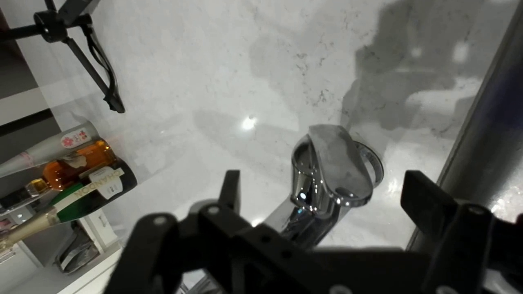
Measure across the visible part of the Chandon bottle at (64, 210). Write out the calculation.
Actual size ≈ 6.4 cm
Opposite edges: (56, 196), (71, 220)
Size in the image = sqrt((71 - 56)^2 + (220 - 196)^2) = 28 px
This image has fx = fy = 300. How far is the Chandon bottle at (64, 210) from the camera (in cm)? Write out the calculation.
Distance = focal length * actual size / size in the image = 300 * 6.4 / 28 = 68.6 cm
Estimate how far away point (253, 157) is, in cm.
37.7
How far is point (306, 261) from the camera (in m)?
0.08
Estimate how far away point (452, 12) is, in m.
0.17
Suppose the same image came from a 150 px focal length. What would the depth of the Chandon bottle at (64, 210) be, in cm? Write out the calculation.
Distance = focal length * actual size / size in the image = 150 * 6.4 / 28 = 34.3 cm
